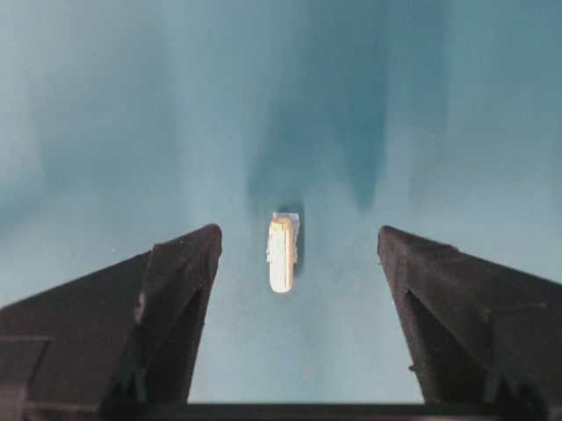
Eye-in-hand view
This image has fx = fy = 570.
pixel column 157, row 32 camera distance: 14 cm
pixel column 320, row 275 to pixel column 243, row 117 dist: 5 cm
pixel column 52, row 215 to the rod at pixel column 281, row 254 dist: 6 cm
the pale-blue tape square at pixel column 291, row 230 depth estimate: 16 cm
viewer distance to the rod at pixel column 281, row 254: 16 cm
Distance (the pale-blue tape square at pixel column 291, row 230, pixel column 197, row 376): 6 cm
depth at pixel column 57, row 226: 16 cm
